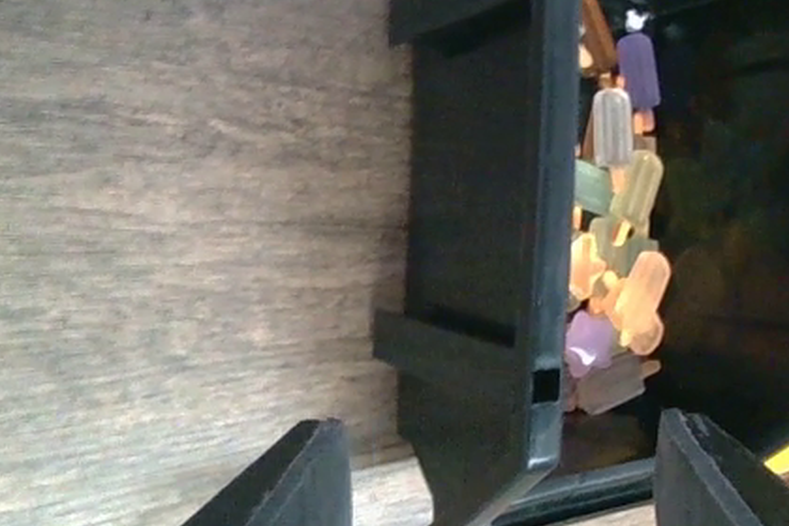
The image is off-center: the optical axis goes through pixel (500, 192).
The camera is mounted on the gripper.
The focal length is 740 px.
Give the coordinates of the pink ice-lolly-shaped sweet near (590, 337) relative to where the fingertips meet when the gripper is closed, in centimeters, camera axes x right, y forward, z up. [3.0, 15.2, -1.4]
